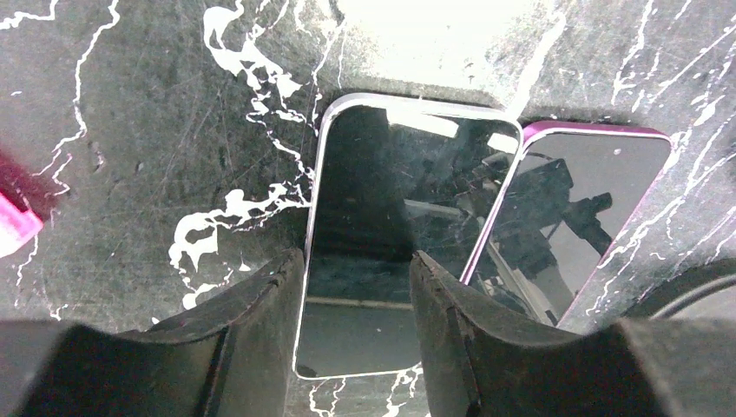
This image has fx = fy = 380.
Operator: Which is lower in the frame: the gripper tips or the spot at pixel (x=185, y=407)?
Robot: the spot at pixel (x=185, y=407)
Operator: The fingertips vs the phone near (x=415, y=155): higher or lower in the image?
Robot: lower
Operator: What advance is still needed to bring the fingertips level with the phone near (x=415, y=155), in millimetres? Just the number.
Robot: 15
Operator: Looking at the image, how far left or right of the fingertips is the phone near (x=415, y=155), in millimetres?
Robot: 21 to the right
